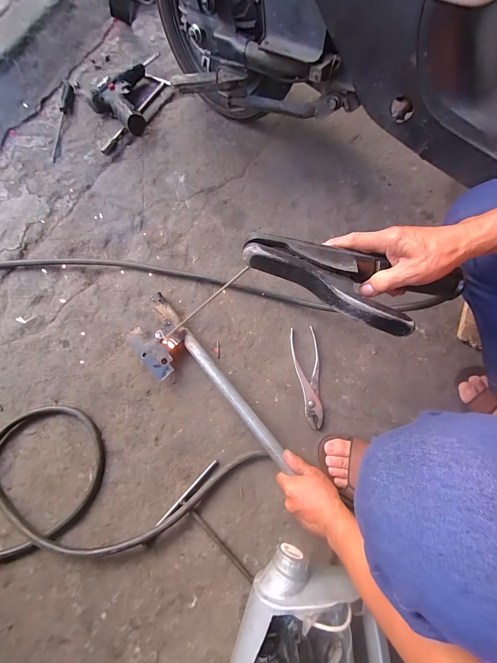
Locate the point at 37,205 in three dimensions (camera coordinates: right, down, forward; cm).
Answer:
(-49.1, -29.3, 65.0)

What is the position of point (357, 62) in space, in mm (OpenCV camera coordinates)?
(164, -404, 421)

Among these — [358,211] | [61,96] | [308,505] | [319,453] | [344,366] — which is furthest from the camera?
[61,96]

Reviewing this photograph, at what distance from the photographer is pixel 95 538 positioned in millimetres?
472

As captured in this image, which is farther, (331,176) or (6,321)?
(331,176)

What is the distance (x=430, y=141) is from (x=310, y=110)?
25.5 centimetres

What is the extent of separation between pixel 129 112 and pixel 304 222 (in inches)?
18.86

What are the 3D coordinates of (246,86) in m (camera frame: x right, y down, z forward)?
(-0.004, -0.495, 0.566)

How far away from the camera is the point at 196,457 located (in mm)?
507

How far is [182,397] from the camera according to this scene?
537 mm

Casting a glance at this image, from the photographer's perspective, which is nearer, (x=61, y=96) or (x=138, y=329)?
(x=138, y=329)

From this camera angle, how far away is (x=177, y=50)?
0.655 m

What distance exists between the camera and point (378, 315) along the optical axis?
0.306 m

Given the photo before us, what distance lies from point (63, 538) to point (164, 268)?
0.512 metres

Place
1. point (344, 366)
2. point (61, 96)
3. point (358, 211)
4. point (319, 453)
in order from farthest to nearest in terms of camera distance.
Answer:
1. point (61, 96)
2. point (358, 211)
3. point (344, 366)
4. point (319, 453)

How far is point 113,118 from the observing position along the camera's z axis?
0.723 meters

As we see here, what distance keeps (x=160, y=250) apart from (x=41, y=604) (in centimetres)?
65.4

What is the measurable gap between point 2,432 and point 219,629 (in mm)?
491

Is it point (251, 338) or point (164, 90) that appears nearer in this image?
point (251, 338)

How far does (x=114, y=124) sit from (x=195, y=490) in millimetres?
883

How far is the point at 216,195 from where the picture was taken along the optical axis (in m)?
0.662

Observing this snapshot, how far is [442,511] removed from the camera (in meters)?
0.138

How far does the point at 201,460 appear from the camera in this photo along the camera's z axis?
1.658ft
